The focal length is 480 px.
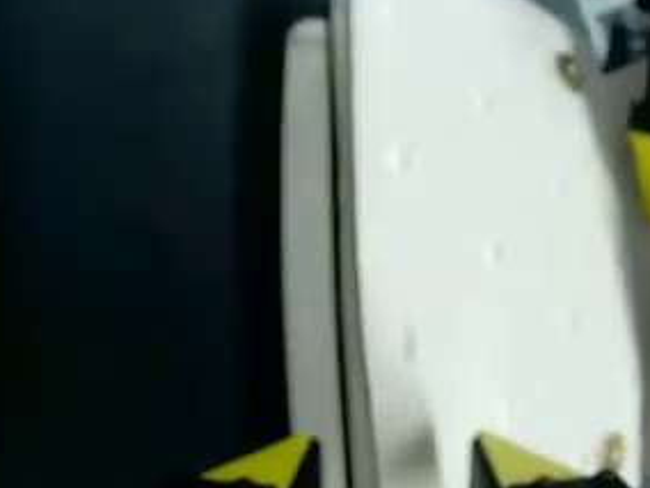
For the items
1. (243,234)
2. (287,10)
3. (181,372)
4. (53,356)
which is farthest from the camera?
(287,10)

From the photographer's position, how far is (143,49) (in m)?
0.140

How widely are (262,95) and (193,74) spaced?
2.7cm

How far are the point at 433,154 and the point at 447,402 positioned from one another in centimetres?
6.7

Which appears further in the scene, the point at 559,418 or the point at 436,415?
the point at 559,418

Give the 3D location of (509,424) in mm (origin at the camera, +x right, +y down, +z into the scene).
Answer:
(53, 54, 129)

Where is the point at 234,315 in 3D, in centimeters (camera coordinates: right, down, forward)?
(-2.8, 2.1, 14.7)

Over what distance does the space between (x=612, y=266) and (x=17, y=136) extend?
21.1 cm

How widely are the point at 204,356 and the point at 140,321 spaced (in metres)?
0.022

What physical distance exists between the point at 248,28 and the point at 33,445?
0.152 meters

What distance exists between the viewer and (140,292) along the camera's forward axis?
0.427 feet

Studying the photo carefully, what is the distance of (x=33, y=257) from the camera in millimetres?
113

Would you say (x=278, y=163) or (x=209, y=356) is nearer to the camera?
(x=209, y=356)

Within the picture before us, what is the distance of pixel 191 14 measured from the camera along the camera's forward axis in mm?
152

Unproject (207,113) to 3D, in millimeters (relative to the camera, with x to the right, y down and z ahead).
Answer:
(-39, -42, 152)

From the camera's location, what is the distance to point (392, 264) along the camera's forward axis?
11.8 cm

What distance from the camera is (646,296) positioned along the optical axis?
0.572 feet

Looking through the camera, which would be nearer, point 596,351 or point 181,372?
point 181,372

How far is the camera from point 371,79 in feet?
0.400

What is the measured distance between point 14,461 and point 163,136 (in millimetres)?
102

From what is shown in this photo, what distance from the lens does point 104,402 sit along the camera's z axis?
0.385ft

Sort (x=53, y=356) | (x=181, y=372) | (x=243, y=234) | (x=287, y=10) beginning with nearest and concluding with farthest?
(x=53, y=356) < (x=181, y=372) < (x=243, y=234) < (x=287, y=10)

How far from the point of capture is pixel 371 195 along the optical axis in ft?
0.382
